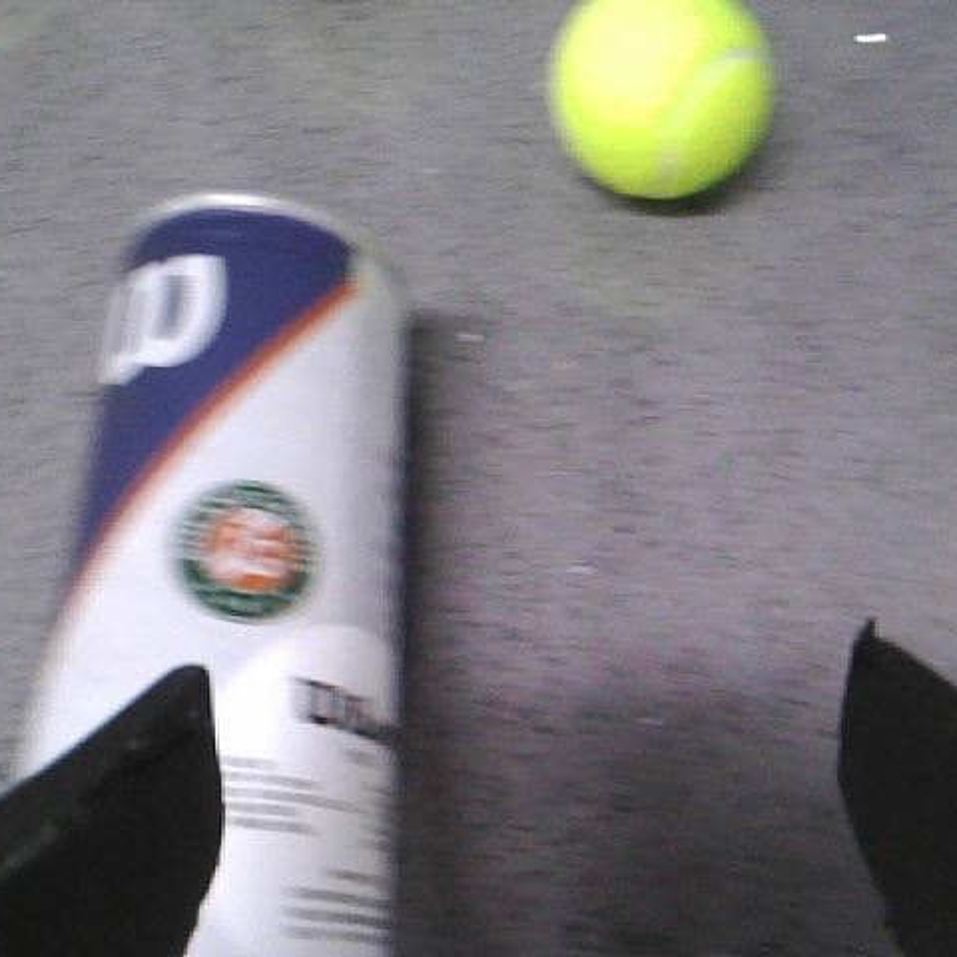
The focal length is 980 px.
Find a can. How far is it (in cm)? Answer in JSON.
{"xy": [236, 539], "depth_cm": 19.9}
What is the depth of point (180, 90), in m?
0.366
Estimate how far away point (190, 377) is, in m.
0.216
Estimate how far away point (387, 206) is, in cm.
33.7
